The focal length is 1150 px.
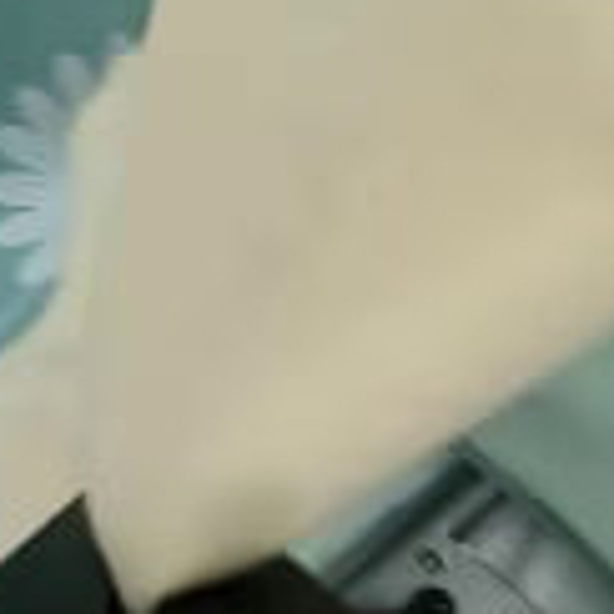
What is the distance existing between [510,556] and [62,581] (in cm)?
35.7

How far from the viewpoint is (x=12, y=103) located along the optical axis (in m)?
0.474

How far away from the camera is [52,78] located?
0.470 m

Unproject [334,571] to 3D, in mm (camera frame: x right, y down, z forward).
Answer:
(11, 108, 483)

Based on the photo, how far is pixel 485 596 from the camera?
483 mm

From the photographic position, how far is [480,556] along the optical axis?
0.479 meters

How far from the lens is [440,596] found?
1.586 feet

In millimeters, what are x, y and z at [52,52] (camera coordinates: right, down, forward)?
(-105, -106, 467)

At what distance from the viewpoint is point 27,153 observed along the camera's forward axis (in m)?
0.479

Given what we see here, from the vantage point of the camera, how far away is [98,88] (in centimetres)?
47.0

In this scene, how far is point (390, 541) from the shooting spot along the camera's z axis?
480 millimetres

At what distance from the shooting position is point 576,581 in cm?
48.1

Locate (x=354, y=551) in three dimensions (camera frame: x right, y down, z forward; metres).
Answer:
(0.019, 0.100, 0.482)
